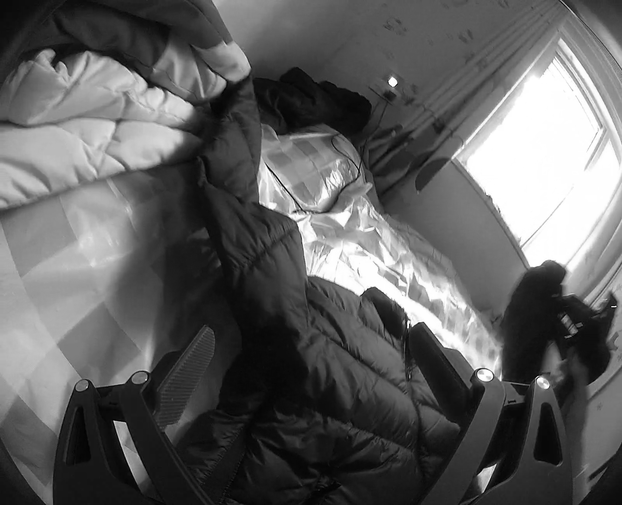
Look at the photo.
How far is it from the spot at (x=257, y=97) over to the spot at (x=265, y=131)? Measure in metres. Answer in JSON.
{"estimate_m": 0.104}
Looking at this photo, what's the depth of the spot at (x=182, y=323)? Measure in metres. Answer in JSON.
{"estimate_m": 0.188}
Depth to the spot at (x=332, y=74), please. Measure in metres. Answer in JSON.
{"estimate_m": 0.897}
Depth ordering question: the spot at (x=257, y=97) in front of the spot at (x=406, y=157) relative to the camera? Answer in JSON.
{"estimate": true}
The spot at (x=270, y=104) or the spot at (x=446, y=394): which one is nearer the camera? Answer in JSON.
{"estimate": "spot at (x=446, y=394)"}
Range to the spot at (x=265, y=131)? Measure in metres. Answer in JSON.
{"estimate_m": 0.580}
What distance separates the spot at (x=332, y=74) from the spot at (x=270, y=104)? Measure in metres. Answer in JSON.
{"estimate_m": 0.633}
